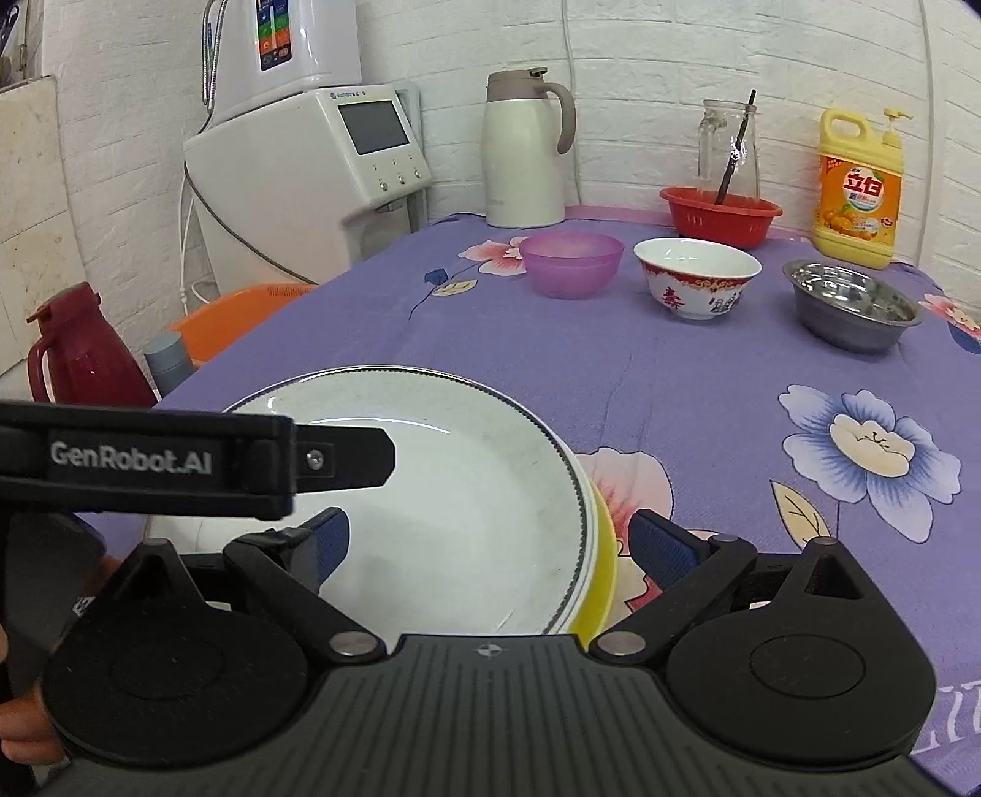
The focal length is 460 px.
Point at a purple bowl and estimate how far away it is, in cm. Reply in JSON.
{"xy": [571, 262], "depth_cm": 37.3}
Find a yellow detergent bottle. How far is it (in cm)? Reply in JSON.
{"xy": [858, 190], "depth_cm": 44.4}
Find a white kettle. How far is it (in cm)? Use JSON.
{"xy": [523, 147], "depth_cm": 59.4}
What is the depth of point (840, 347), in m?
0.299
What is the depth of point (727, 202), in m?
0.530
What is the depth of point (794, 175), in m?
0.559
